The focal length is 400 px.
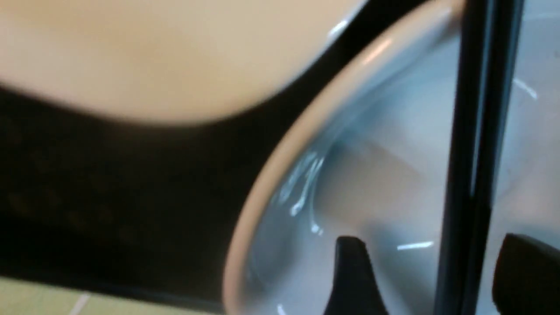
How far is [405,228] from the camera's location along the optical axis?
0.15 meters

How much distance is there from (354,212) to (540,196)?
0.224 ft

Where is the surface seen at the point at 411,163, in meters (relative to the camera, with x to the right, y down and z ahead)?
(0.041, 0.000, 0.132)

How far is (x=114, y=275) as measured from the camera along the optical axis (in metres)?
0.13

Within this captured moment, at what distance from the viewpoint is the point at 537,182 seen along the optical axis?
0.14 meters

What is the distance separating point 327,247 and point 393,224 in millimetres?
25

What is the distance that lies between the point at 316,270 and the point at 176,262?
51 millimetres

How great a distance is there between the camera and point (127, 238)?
0.12 m

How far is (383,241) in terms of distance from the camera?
0.487ft

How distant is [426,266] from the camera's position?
158 millimetres

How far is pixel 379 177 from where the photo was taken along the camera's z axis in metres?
0.13

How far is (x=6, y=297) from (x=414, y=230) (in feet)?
0.46

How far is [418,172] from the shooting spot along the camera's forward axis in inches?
5.29

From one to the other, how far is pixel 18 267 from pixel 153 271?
39 millimetres

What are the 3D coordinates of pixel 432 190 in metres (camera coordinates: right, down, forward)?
(0.051, 0.009, 0.139)

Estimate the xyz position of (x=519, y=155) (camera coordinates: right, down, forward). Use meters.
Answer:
(0.078, -0.003, 0.135)

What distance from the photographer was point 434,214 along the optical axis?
0.476 ft
